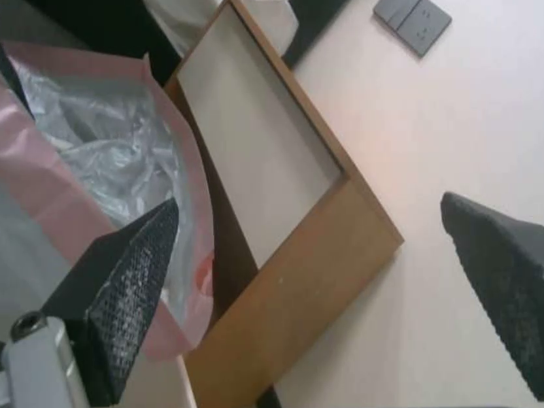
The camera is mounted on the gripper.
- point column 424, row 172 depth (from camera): 63.8 cm
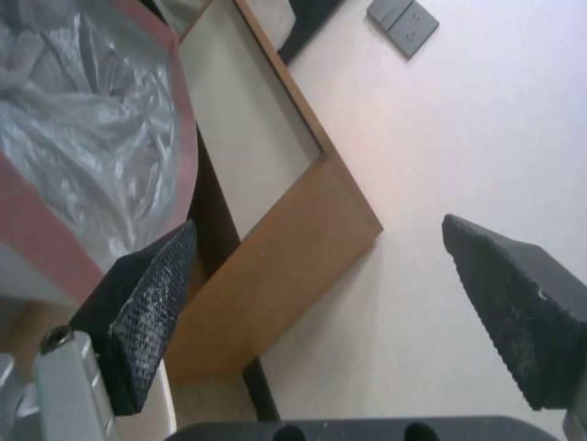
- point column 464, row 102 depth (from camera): 62.0 cm
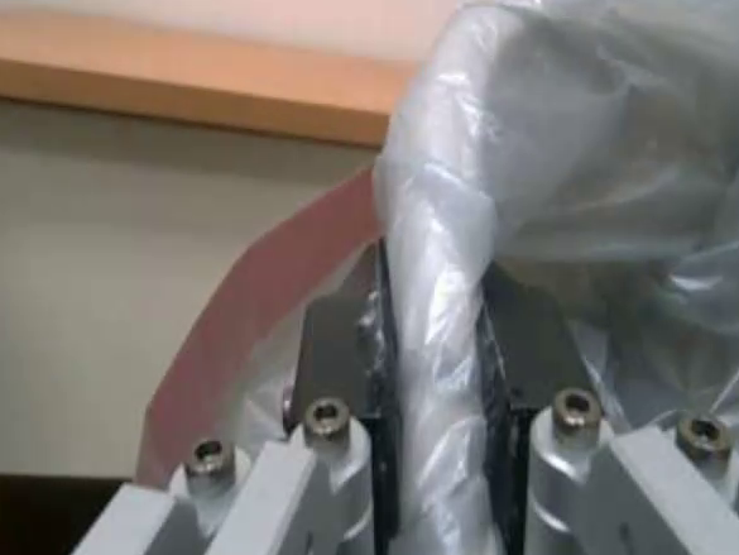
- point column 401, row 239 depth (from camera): 13.1 cm
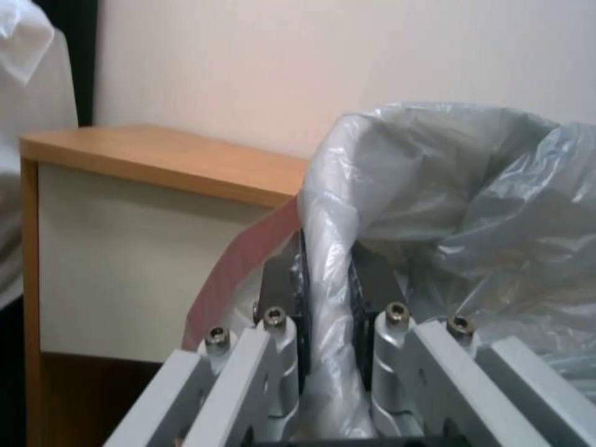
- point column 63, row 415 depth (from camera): 35.4 cm
